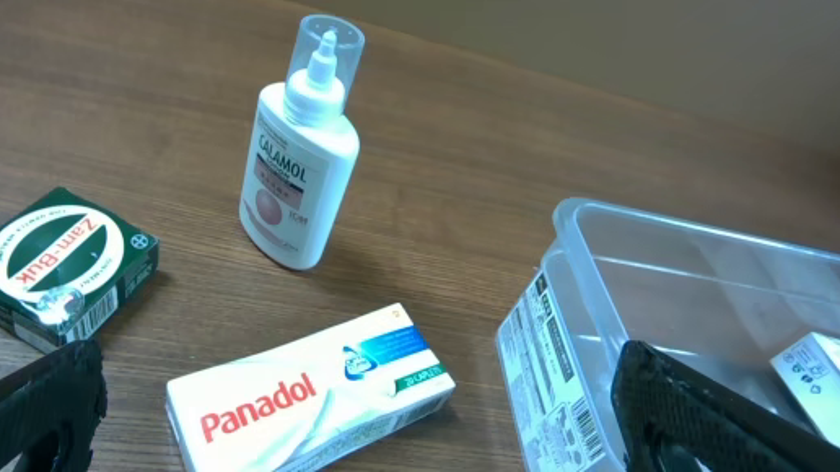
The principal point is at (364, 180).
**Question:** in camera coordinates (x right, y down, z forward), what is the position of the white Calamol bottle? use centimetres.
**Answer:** (-2.8, -1.6, 24.9)

